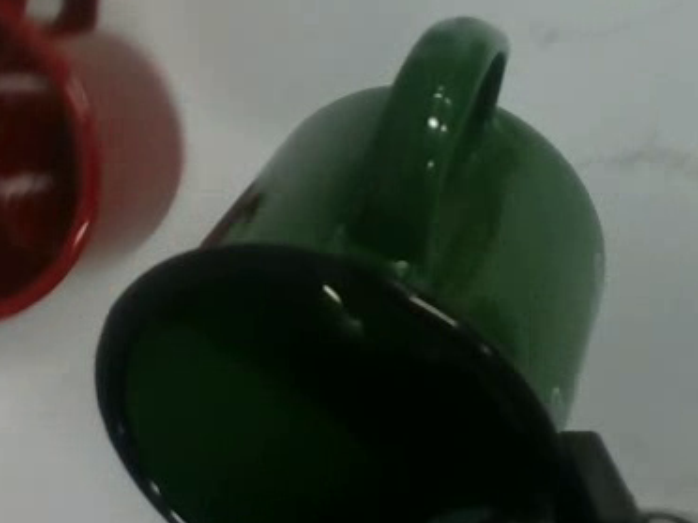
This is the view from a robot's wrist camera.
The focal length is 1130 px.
**What distance is the spot at pixel (29, 379) from the camera at? In mm, please. Just the number.**
432

**Tell me the distance from the camera to the spot at pixel (64, 173). In mm, please. Just the number.**
385

**Based on this photo, what's the distance between the spot at pixel (288, 75) and the spot at pixel (45, 94)? In mm, please. Just the number.**
80

**What is the distance between the camera and the spot at pixel (45, 94)? In mm, please. Just the number.**
378

**Tell me the distance from the viewpoint to the spot at pixel (288, 75). In mm, please. Just the number.**
381

**Can you tell how far the spot at pixel (652, 188) is from the camera? In mm, please. Just the number.**
369

**I'd like the distance from the camera to the spot at pixel (595, 405). In mm, please. Just the number.**
389

